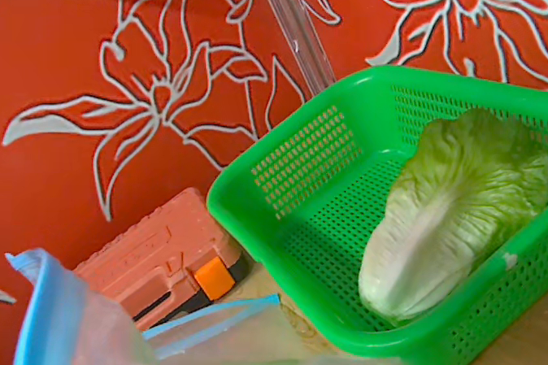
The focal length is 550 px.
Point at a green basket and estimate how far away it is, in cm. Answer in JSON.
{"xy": [482, 332], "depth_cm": 40.2}
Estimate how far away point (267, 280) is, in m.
0.628
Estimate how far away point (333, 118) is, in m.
0.676
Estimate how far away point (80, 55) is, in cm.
73.4
